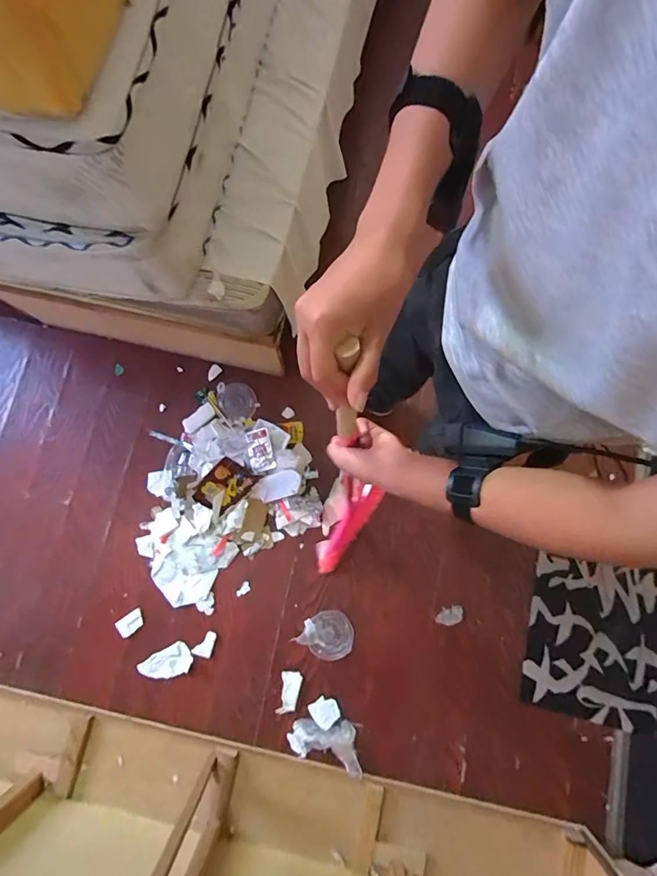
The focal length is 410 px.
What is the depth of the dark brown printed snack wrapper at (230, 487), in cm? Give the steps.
Edges: (243, 466), (205, 506)
Actual span ≈ 17.1 cm
Span in the image = √((243 − 205)² + (506 − 466)²) = 55 px
Depth = focal length × actual span / span in the image = 410 × 17.1 / 55 = 127.5 cm
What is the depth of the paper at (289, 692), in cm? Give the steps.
Edges: (293, 670), (286, 713)
Actual span ≈ 12.6 cm
Span in the image = √((293 − 286)² + (713 − 670)²) = 44 px
Depth = focal length × actual span / span in the image = 410 × 12.6 / 44 = 117.4 cm
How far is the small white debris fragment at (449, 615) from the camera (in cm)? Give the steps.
Edges: (435, 617), (464, 617)
Actual span ≈ 8.7 cm
Span in the image = 464 − 435 = 29 px
Depth = focal length × actual span / span in the image = 410 × 8.7 / 29 = 123.0 cm
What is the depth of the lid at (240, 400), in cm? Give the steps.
Edges: (217, 403), (259, 403)
Actual span ≈ 14.0 cm
Span in the image = 259 − 217 = 42 px
Depth = focal length × actual span / span in the image = 410 × 14.0 / 42 = 136.7 cm
